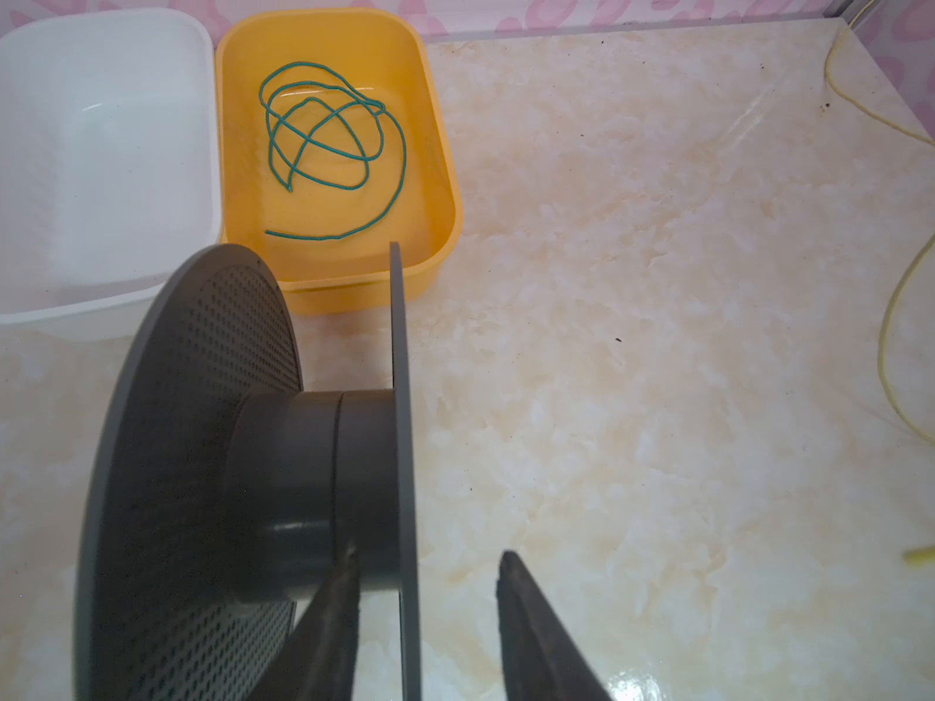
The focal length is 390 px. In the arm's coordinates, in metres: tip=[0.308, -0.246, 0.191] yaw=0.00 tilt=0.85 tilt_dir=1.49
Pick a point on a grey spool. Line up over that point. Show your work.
Grey spool: pixel (281, 472)
Where the gripper would land: (422, 578)
Gap right in the image ≈ -0.040 m
Gap up in the image ≈ 0.025 m
Image right, in the arm's axes = (cos(yaw), sin(yaw)) = (cos(0.00), sin(0.00)) = (1.000, 0.000)
Image up, in the arm's axes = (-sin(yaw), cos(yaw)) = (0.000, 1.000)
Move = gap right × image right + gap up × image up = -0.040 × (1.000, 0.000) + 0.025 × (0.000, 1.000) = (-0.040, 0.025) m
Goal = tip + move = (0.308, -0.246) + (-0.040, 0.025) = (0.268, -0.221) m
Distance to move = √((-0.040)² + 0.025²) = 0.047 m
Lined up before moving (within 0.02 m)? 0.047 ≥ 0.02, so no
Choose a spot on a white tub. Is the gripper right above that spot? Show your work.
White tub: pixel (79, 152)
Where the gripper would land: (422, 578)
Gap right in the image ≈ -0.280 m
Gap up in the image ≈ 0.290 m
Image right, in the arm's axes = (cos(yaw), sin(yaw)) = (cos(0.00), sin(0.00)) = (1.000, 0.000)
Image up, in the arm's axes = (-sin(yaw), cos(yaw)) = (0.000, 1.000)
Move = gap right × image right + gap up × image up = -0.280 × (1.000, 0.000) + 0.290 × (0.000, 1.000) = (-0.280, 0.290) m
Goal = tip + move = (0.308, -0.246) + (-0.280, 0.290) = (0.028, 0.044) m
Distance to move = √((-0.280)² + 0.290²) = 0.403 m
Lined up (within 0.02 m)? 0.403 ≥ 0.02, so no
